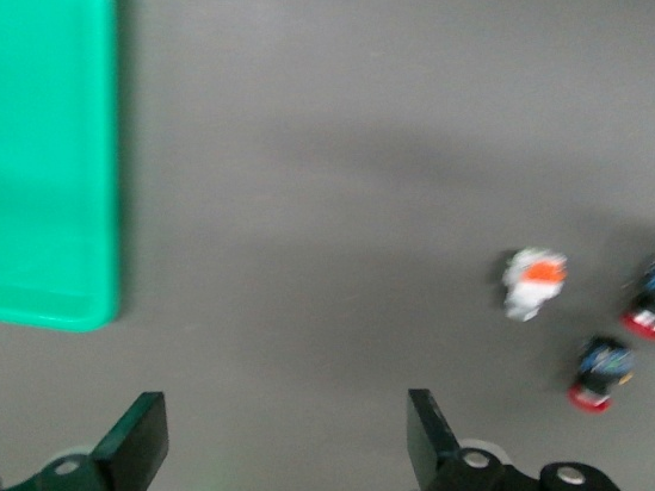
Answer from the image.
Compute the depth of point column 124, row 427 in camera coordinates. Give it in cm. Leave out the unit.
=> 12.6
Which has more distance from the camera: point column 601, row 159 or point column 414, row 379?
=> point column 414, row 379
depth of point column 443, row 269
Give it in cm. Leave out the unit.
=> 44.4
Please estimate how far point column 310, row 118 lies from point column 523, row 89. Give it in cm. Leave out the unit.
=> 17.2
For this image, determine the depth of point column 523, row 89. Give it in cm. Leave out the unit.
=> 37.4
